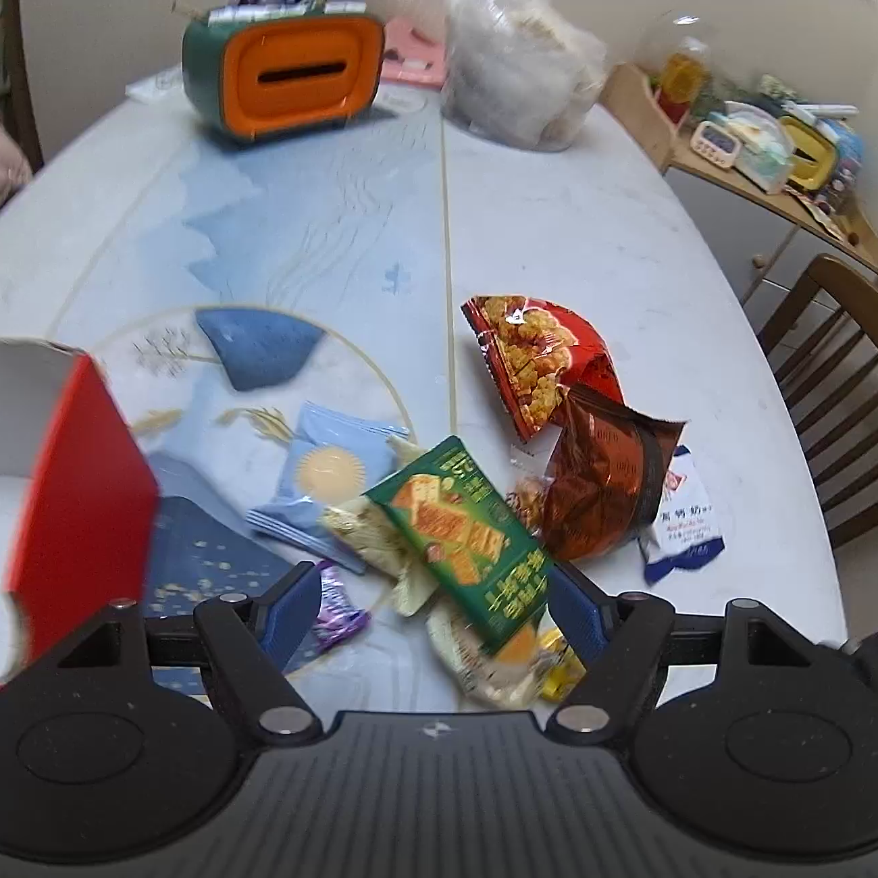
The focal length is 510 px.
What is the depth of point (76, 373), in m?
0.147
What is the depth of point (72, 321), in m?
0.287
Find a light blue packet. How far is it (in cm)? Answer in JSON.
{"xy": [326, 473], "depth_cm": 24.8}
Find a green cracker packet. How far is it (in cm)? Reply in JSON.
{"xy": [468, 534], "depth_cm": 20.4}
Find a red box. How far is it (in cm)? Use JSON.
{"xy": [78, 499], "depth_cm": 15.0}
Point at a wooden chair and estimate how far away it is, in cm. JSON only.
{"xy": [865, 398], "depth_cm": 65.9}
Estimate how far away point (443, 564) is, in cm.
19.6
